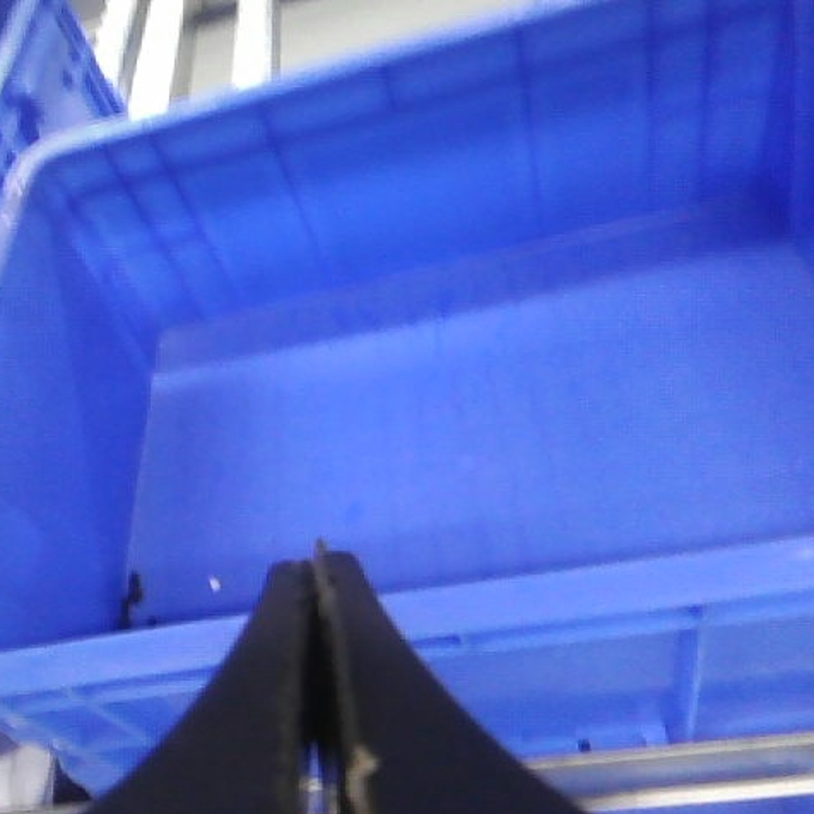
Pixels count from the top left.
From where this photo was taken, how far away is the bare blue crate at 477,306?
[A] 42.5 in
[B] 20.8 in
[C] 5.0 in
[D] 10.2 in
B

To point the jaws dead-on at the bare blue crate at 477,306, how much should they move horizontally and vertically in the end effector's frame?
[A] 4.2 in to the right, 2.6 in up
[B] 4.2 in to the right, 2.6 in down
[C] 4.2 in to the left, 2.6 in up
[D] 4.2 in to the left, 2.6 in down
B

